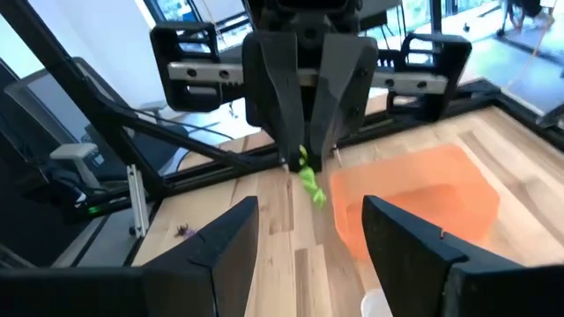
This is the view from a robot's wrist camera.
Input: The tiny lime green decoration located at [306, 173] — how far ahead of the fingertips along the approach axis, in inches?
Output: 0.6 in
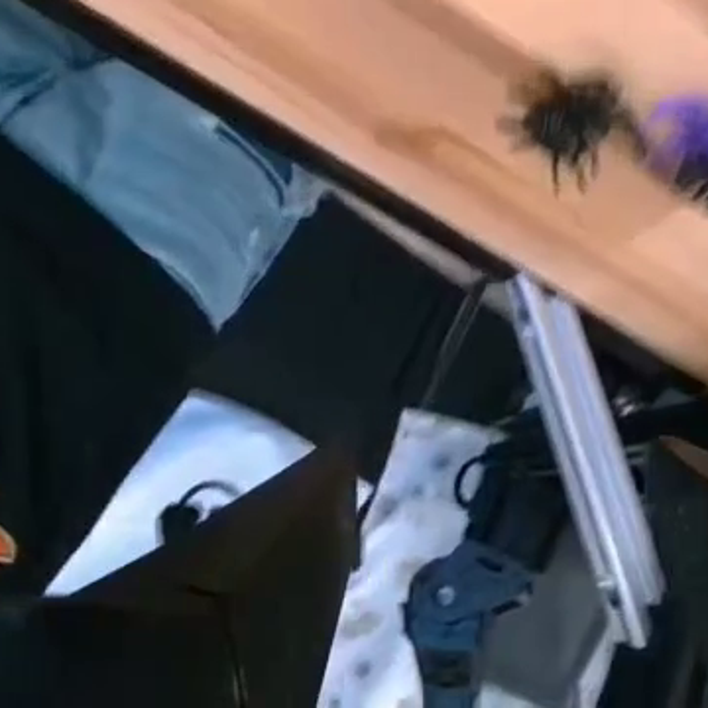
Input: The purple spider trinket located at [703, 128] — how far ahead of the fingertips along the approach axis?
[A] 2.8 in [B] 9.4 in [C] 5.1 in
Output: A
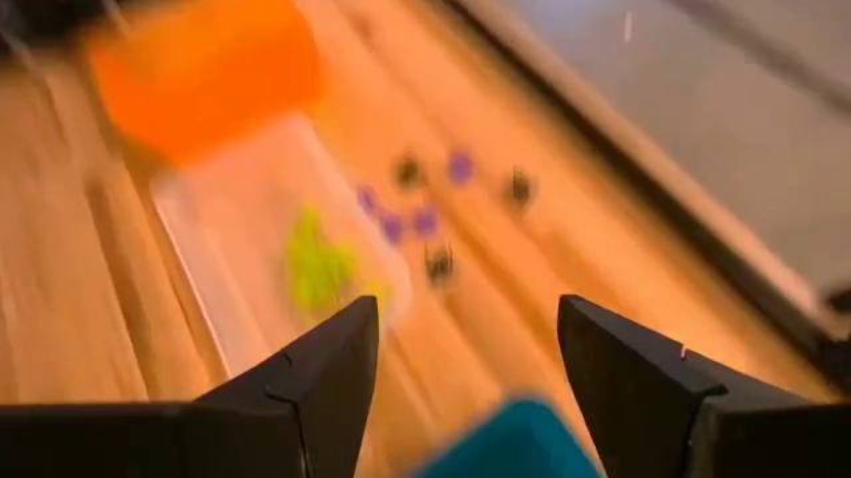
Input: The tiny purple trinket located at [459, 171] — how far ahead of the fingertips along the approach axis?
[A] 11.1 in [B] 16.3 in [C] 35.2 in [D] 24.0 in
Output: A
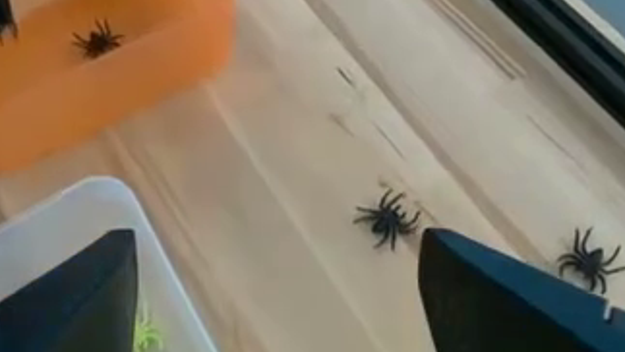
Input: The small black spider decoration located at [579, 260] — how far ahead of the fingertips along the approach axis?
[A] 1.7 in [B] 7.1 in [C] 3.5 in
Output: B
